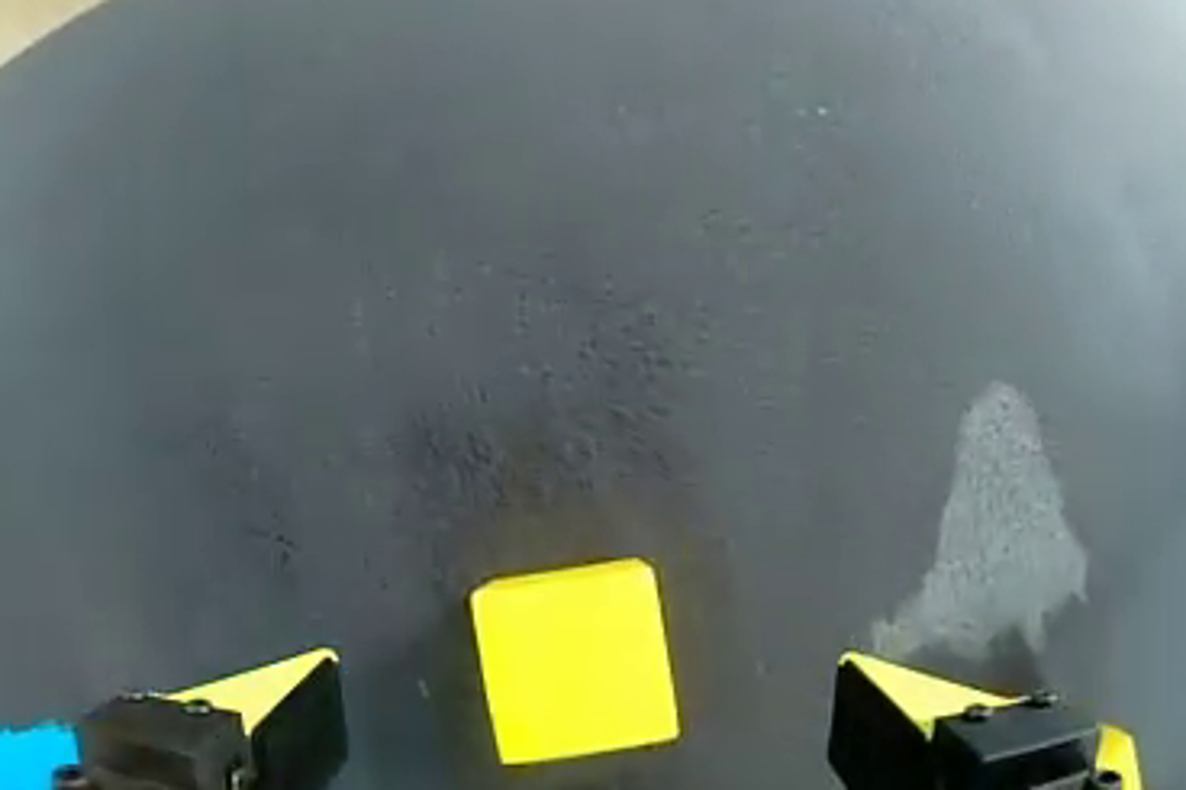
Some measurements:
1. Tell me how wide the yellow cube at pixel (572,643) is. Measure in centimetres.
3.0
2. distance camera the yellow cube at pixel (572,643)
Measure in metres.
0.106
